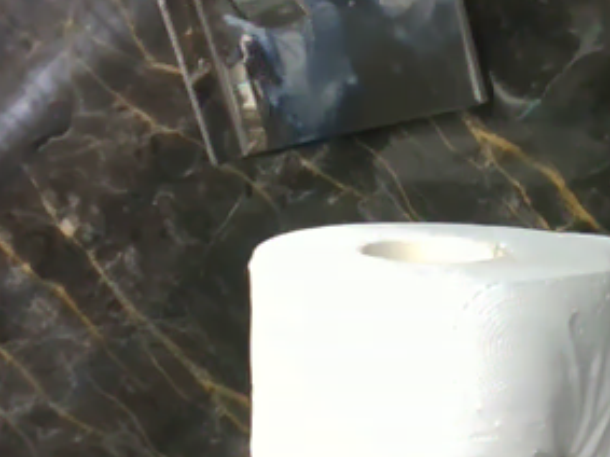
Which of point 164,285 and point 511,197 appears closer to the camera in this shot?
point 511,197

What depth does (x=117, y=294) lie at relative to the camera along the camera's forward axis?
0.394 m

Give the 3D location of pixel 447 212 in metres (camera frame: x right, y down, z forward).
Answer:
(0.051, -0.006, 0.348)

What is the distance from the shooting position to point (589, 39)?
1.050 feet

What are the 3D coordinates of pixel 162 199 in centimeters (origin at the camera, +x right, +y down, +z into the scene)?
(-5.3, -1.1, 38.0)

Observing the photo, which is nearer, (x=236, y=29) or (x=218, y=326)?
(x=236, y=29)

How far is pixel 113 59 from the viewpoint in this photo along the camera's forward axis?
372mm

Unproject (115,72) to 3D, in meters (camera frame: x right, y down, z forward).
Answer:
(-0.069, -0.058, 0.374)

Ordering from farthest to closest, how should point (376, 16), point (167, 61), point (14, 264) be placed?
point (14, 264) > point (167, 61) > point (376, 16)

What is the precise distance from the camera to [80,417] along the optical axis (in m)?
0.412

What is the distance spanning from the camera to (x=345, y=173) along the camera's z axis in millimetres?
356

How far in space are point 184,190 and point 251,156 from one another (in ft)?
0.099

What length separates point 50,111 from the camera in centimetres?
38.5

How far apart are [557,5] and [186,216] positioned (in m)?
0.158

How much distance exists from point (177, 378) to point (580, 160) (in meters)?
0.179

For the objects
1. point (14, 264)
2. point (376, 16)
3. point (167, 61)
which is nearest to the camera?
point (376, 16)

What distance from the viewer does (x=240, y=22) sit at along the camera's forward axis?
1.152 ft

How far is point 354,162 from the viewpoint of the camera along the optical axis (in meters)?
0.354

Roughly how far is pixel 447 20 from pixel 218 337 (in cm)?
15.1

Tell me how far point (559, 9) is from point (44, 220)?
0.212 meters

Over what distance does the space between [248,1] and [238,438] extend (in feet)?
0.612

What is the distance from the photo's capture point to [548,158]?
33.3 centimetres

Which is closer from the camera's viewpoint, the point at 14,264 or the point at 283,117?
the point at 283,117
